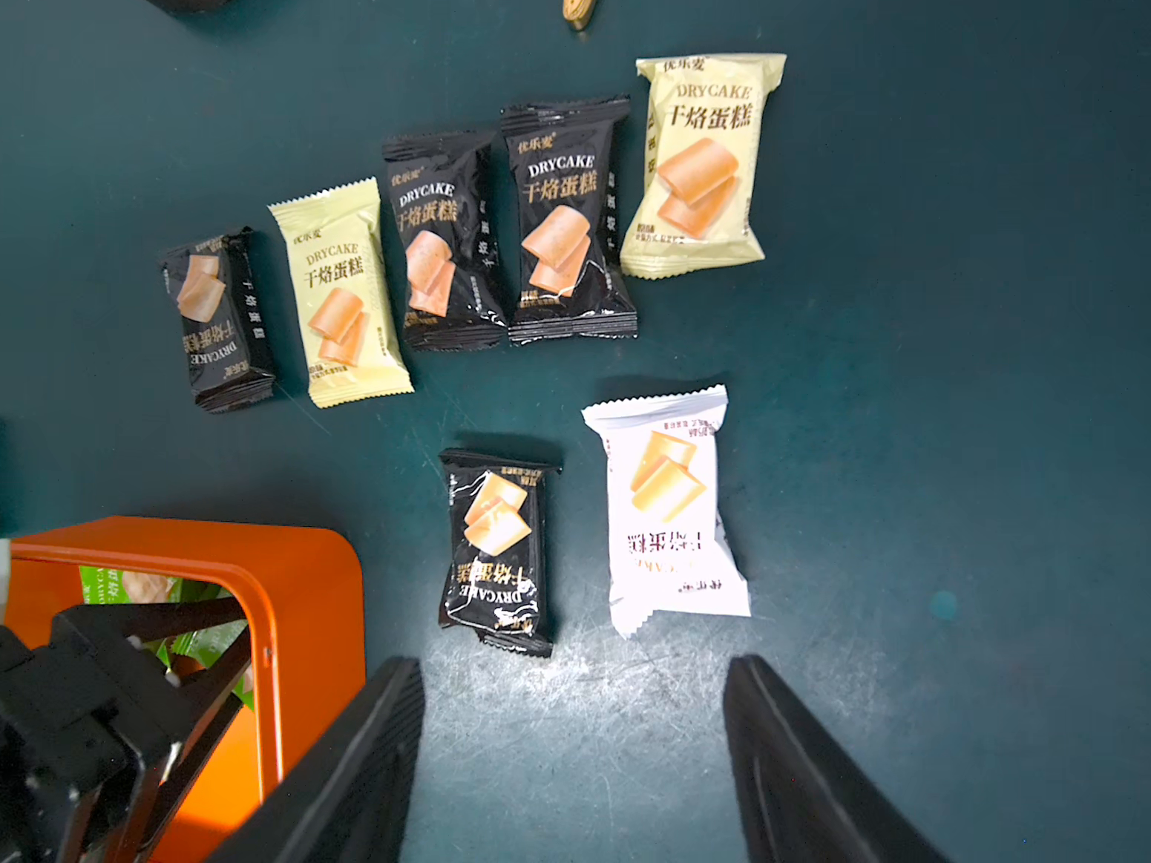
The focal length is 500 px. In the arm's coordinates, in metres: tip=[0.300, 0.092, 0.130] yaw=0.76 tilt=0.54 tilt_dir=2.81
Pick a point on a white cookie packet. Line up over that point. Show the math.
White cookie packet: pixel (672, 561)
Spot straight below the gripper: (624, 551)
Gap right in the image ≈ 0.018 m
Gap up in the image ≈ -0.002 m
Image right, in the arm's axes = (cos(yaw), sin(yaw)) = (cos(0.76), sin(0.76)) = (0.725, 0.689)
Image up, in the arm's axes = (-sin(yaw), cos(yaw)) = (-0.689, 0.725)
Move = gap right * image right + gap up * image up = 0.018 * (0.725, 0.689) + (-0.002) * (-0.689, 0.725) = (0.014, 0.011) m
Target = tip + move = (0.300, 0.092) + (0.014, 0.011) = (0.314, 0.103) m
Length of the move = sqrt(0.014^2 + 0.011^2) = 0.018 m
Lined up before moving (within 0.02 m)? 0.018 < 0.02, so yes
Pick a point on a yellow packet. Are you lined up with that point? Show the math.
Yellow packet: pixel (687, 234)
Spot straight below the gripper: (624, 551)
Gap right in the image ≈ 0.024 m
Gap up in the image ≈ 0.115 m
Image right, in the arm's axes = (cos(yaw), sin(yaw)) = (cos(0.76), sin(0.76)) = (0.725, 0.689)
Image up, in the arm's axes = (-sin(yaw), cos(yaw)) = (-0.689, 0.725)
Move = gap right * image right + gap up * image up = 0.024 * (0.725, 0.689) + 0.115 * (-0.689, 0.725) = (-0.062, 0.100) m
Target = tip + move = (0.300, 0.092) + (-0.062, 0.100) = (0.238, 0.192) m
Length of the move = sqrt((-0.062)^2 + 0.100^2) = 0.118 m
Lined up (within 0.02 m)? 0.118 >= 0.02, so no
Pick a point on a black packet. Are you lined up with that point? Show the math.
Black packet: pixel (558, 134)
Spot straight below the gripper: (624, 551)
Gap right in the image ≈ -0.027 m
Gap up in the image ≈ 0.156 m
Image right, in the arm's axes = (cos(yaw), sin(yaw)) = (cos(0.76), sin(0.76)) = (0.725, 0.689)
Image up, in the arm's axes = (-sin(yaw), cos(yaw)) = (-0.689, 0.725)
Move = gap right * image right + gap up * image up = -0.027 * (0.725, 0.689) + 0.156 * (-0.689, 0.725) = (-0.127, 0.094) m
Target = tip + move = (0.300, 0.092) + (-0.127, 0.094) = (0.173, 0.186) m
Length of the move = sqrt((-0.127)^2 + 0.094^2) = 0.158 m
Lined up (within 0.02 m)? 0.158 >= 0.02, so no
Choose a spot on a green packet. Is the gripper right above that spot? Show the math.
Green packet: pixel (108, 586)
Spot straight below the gripper: (624, 551)
Gap right in the image ≈ -0.280 m
Gap up in the image ≈ -0.036 m
Image right, in the arm's axes = (cos(yaw), sin(yaw)) = (cos(0.76), sin(0.76)) = (0.725, 0.689)
Image up, in the arm's axes = (-sin(yaw), cos(yaw)) = (-0.689, 0.725)
Move = gap right * image right + gap up * image up = -0.280 * (0.725, 0.689) + (-0.036) * (-0.689, 0.725) = (-0.178, -0.219) m
Target = tip + move = (0.300, 0.092) + (-0.178, -0.219) = (0.122, -0.127) m
Length of the move = sqrt((-0.178)^2 + (-0.219)^2) = 0.282 m
Lined up (within 0.02 m)? 0.282 >= 0.02, so no
